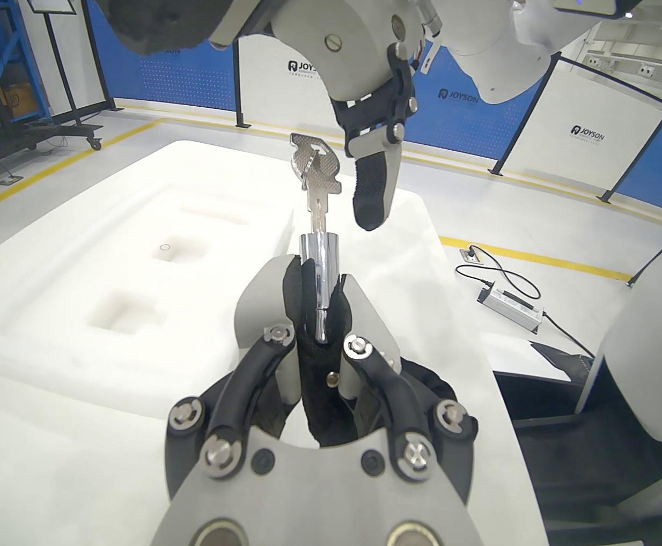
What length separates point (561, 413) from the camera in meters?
0.56

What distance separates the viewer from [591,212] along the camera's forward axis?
100.17 inches

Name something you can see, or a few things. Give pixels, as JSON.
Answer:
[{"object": "silver key", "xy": [316, 203]}]

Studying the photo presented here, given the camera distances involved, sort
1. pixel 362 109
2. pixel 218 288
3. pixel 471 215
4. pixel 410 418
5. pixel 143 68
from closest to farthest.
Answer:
pixel 410 418 → pixel 362 109 → pixel 218 288 → pixel 471 215 → pixel 143 68

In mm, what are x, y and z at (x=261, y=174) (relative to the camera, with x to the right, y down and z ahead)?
(-145, -206, 535)

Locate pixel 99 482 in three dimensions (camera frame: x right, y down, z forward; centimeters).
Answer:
(-15.2, 13.8, 14.3)

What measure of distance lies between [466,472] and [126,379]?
0.676 feet

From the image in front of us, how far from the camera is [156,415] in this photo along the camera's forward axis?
167 millimetres

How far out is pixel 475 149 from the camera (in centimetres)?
287.0

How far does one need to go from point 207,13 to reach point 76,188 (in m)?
2.12

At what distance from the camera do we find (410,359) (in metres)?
0.27

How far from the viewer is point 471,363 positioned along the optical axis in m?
0.28

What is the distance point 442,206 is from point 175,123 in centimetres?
285.2

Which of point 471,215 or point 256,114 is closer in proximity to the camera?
point 471,215

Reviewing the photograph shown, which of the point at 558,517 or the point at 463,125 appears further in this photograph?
the point at 463,125

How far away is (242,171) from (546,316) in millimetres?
1578

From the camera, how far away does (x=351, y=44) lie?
11.5cm

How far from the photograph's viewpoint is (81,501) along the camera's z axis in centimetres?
13.3
